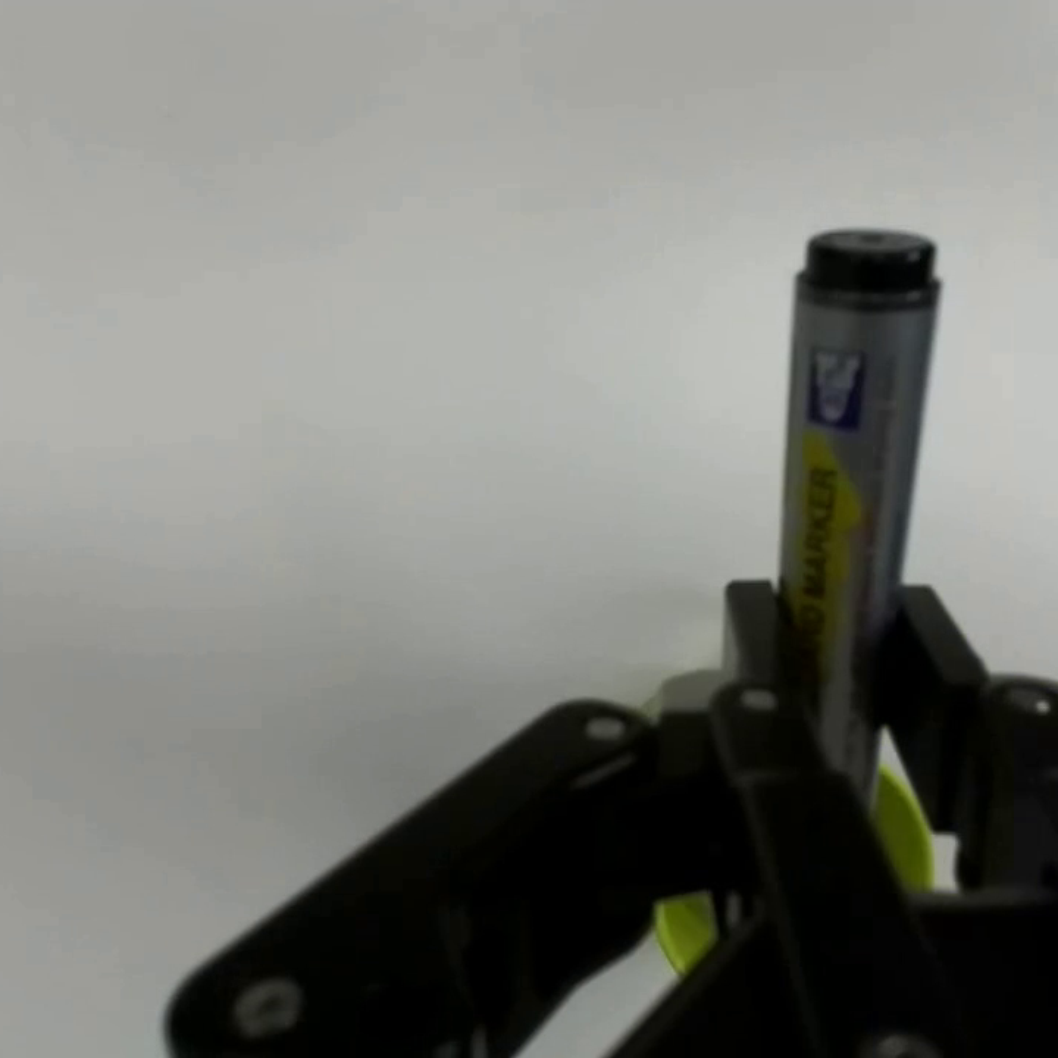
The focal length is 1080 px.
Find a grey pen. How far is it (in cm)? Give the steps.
Location: (851, 443)
Endpoints: (782, 503), (908, 519)
Size in pixels = √((908 − 782)² + (519 − 503)²) = 127 px
Physical size ≈ 1.7 cm
Distance from the camera = focal length × physical size / size in pixels = 1080 × 1.7 / 127 = 14.5 cm
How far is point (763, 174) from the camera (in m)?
0.386
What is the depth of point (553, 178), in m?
0.376
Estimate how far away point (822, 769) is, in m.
0.107
